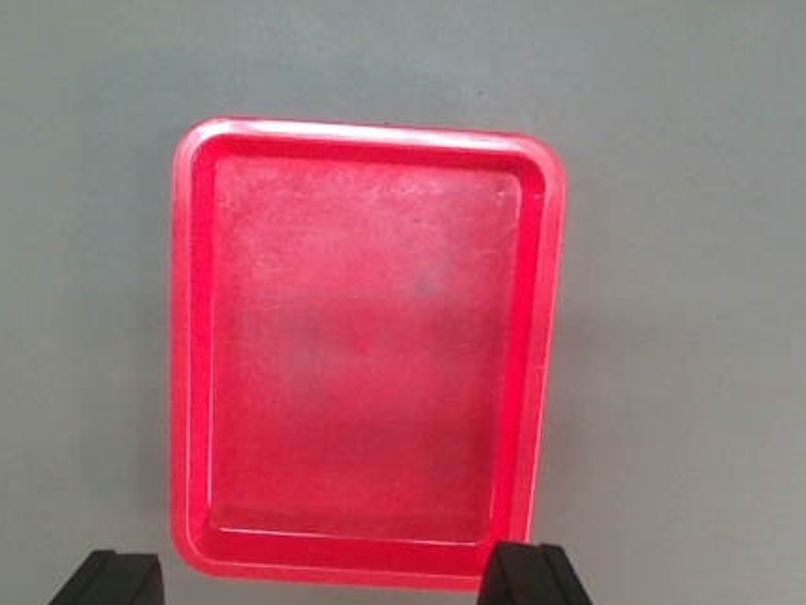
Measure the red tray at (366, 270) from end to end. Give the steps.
Actual size ~ 32.7 cm
Endpoints: (345, 581), (371, 128)
Size in pixels = sqrt((371 - 345)**2 + (581 - 128)**2) = 454 px
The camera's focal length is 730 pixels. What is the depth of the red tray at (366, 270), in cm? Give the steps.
Distance = focal length * actual size / size in pixels = 730 * 32.7 / 454 = 52.6 cm
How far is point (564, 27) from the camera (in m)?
0.495
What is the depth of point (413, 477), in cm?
55.4
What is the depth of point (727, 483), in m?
0.554
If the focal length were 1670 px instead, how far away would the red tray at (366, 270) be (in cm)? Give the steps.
Distance = focal length * actual size / size in pixels = 1670 * 32.7 / 454 = 120.3 cm
